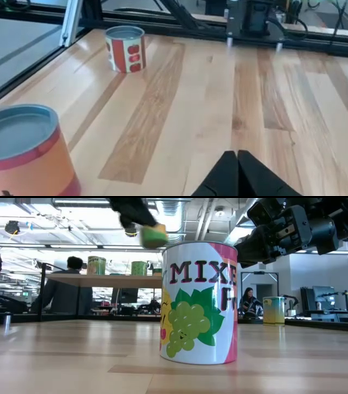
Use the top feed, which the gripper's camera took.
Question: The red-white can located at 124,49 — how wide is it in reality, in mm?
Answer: 57 mm.

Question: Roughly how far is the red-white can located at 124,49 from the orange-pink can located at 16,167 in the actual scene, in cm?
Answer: 28.0 cm.

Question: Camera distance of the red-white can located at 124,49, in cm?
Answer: 42.0 cm.

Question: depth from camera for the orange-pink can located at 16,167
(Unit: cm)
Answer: 18.0 cm.

